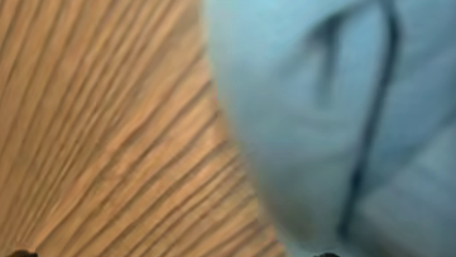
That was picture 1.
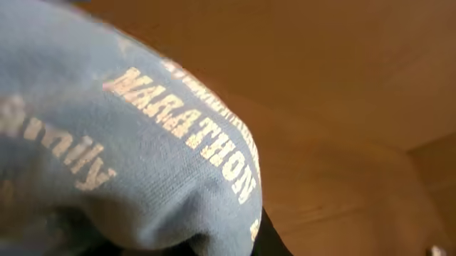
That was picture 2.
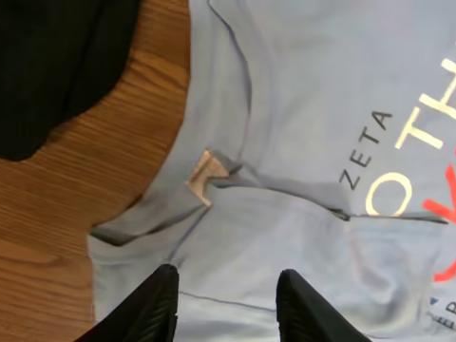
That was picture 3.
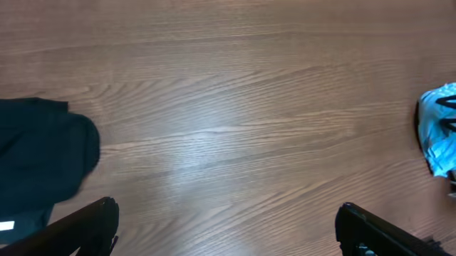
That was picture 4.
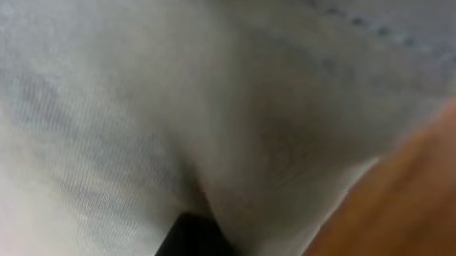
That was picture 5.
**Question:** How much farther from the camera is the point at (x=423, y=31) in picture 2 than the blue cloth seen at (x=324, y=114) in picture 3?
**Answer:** 8.8 inches

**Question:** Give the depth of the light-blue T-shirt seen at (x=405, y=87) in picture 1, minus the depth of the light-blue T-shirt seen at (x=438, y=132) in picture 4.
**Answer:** -18.5 inches

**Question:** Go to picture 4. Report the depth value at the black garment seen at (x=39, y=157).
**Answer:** 14.1 inches

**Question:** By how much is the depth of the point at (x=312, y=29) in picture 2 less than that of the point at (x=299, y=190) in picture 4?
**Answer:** 4.3 inches

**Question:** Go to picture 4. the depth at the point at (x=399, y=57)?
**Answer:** 26.6 inches

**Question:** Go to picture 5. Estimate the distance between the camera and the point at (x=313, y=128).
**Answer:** 3.1 inches

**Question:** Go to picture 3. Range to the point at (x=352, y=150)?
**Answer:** 8.6 inches

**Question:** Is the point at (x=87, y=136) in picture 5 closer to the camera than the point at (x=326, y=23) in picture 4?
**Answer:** yes

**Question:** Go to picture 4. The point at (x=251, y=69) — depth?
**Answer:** 21.6 inches

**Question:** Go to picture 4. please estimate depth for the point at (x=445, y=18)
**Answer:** 29.9 inches

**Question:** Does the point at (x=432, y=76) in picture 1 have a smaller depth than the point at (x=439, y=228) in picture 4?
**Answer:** yes

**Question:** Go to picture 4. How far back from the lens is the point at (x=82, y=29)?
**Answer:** 18.6 inches

